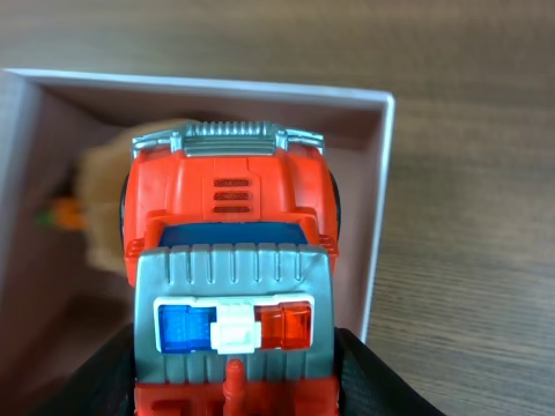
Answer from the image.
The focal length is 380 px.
Depth to the spot at pixel (503, 353), please. In centimeters, please. Just the number.
23.3
In three-dimensional space, how far apart are the spot at pixel (465, 254) and the spot at pixel (160, 222) in centimeters? Just the number.
20.9
For the spot at pixel (160, 222) and the spot at pixel (368, 38), which is farther from the camera?
spot at pixel (368, 38)
Determine whether the spot at pixel (502, 158) is located at a distance greater than 30cm from the camera. Write 1 for yes and 0 for no.
0
Give me the depth of the spot at pixel (465, 254). In centimeters, please. Just the number.
24.0
